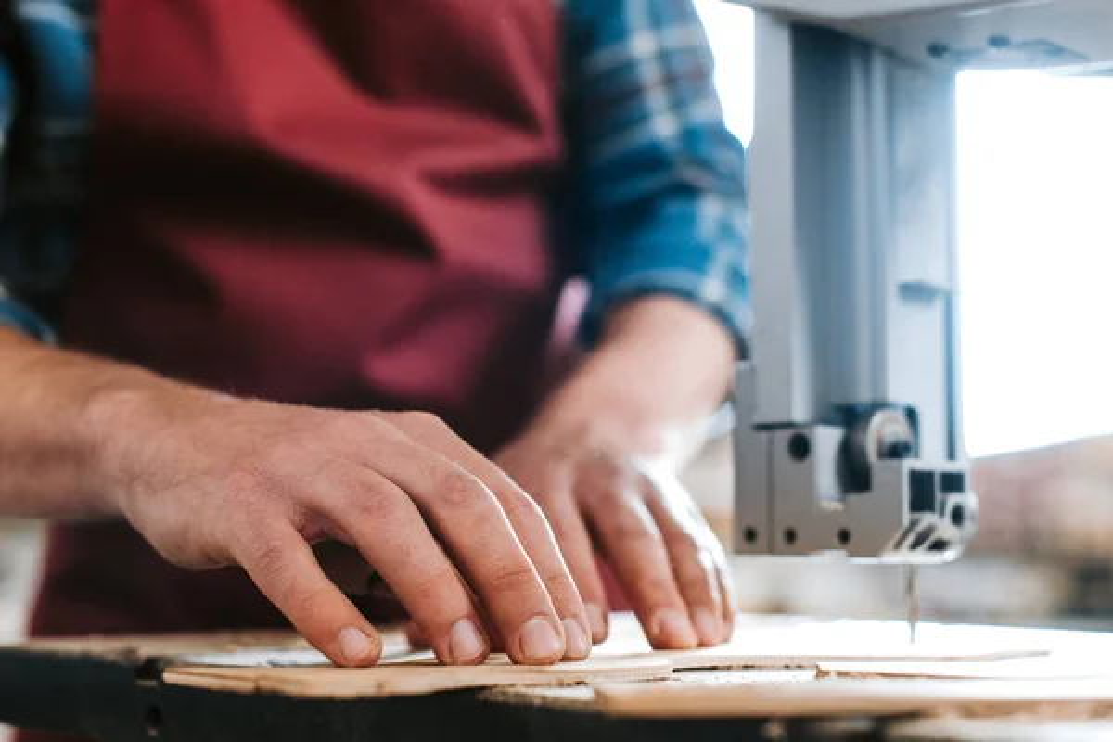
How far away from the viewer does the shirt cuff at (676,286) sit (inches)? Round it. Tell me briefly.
52 inches from the camera.
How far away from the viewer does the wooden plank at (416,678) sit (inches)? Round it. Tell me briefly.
31 inches from the camera.
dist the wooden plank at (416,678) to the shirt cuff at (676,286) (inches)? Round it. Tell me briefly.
Around 22 inches.
